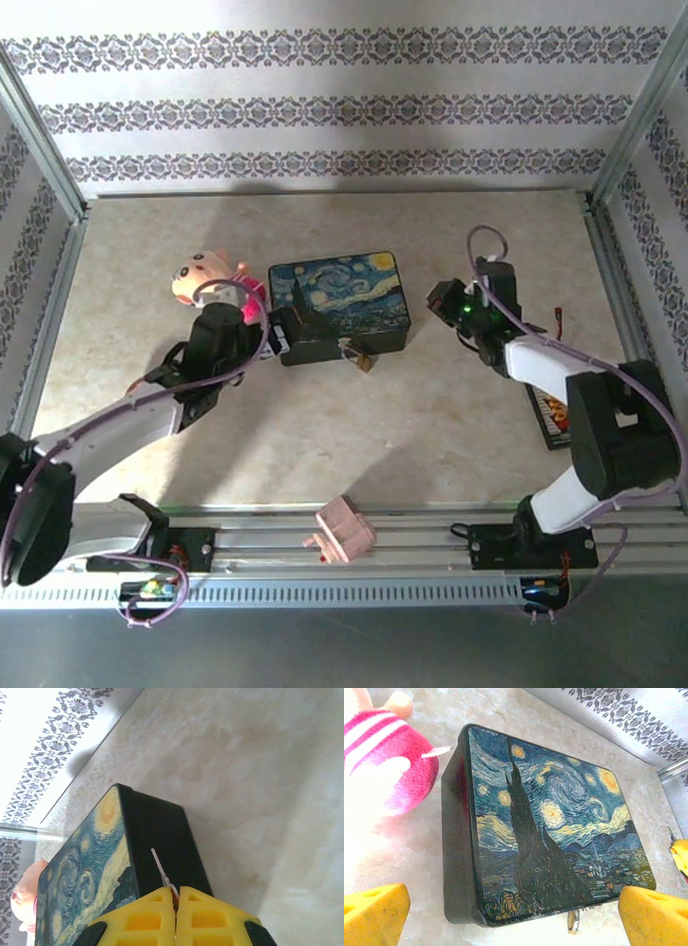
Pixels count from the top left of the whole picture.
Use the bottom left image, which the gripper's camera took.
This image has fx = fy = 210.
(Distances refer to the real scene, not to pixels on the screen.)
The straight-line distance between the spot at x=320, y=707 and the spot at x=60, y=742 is 47.4 cm.
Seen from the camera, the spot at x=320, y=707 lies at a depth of 15.9 cm.
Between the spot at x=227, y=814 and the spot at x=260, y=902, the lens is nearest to the spot at x=260, y=902.
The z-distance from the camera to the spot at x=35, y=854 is 71.4 cm.
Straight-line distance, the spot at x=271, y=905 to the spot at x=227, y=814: 8.5 cm.
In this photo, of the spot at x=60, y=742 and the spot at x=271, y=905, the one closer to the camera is the spot at x=271, y=905.
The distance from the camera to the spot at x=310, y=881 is 14.5 cm.
